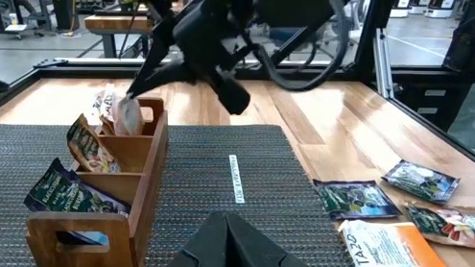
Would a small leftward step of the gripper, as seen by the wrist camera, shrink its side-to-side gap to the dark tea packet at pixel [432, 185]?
No
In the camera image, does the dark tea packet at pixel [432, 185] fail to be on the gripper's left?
Yes
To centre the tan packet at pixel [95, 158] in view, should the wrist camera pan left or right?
Left
